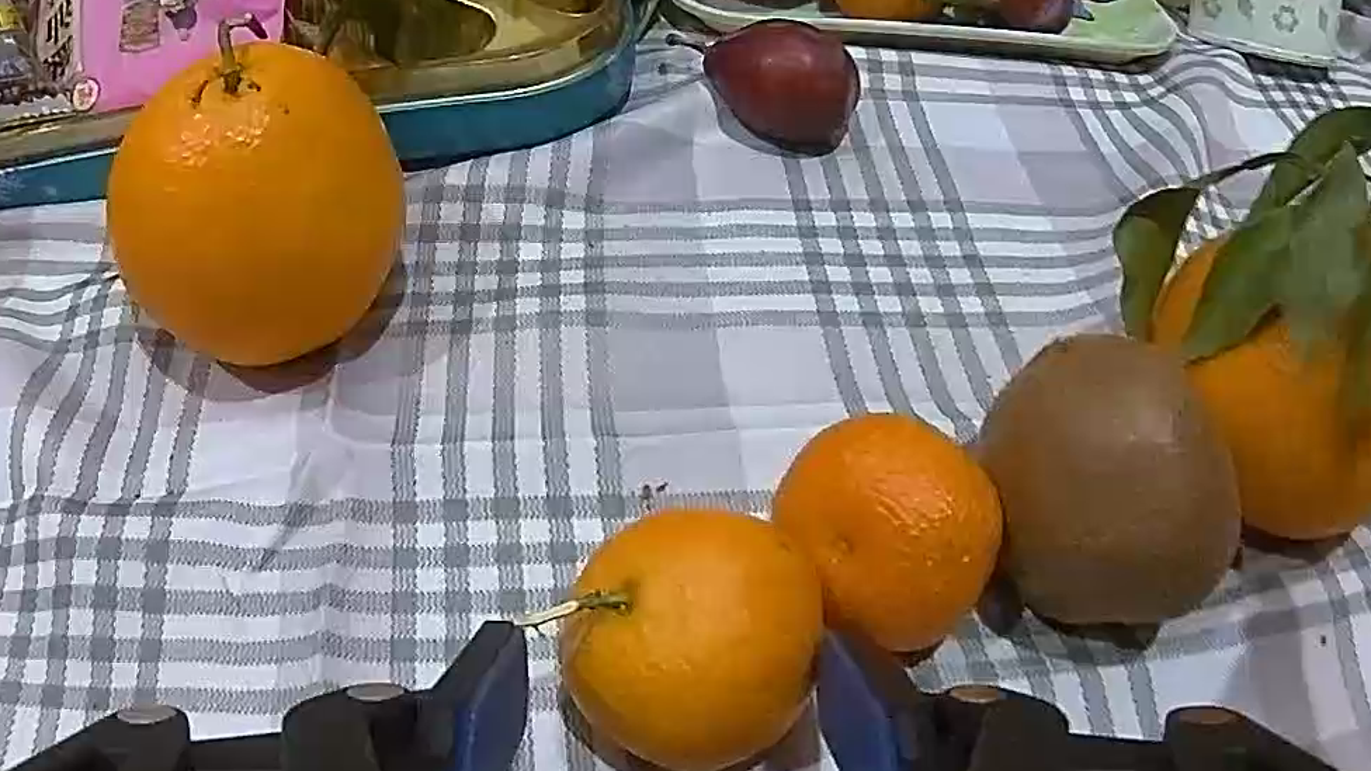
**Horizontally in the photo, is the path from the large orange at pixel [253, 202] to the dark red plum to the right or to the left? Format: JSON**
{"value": "right"}

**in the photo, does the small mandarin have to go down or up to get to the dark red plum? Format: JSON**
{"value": "up"}

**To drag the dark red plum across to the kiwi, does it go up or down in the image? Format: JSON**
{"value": "down"}

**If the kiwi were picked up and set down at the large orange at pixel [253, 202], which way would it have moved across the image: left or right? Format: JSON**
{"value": "left"}

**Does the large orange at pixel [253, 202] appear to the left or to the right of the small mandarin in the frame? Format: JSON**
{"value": "left"}

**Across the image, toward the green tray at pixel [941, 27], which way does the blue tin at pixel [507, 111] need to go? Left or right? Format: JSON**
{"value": "right"}

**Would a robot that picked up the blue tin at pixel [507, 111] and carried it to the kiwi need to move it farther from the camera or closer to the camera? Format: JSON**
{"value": "closer"}

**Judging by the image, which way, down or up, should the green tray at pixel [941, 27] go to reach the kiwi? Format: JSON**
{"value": "down"}

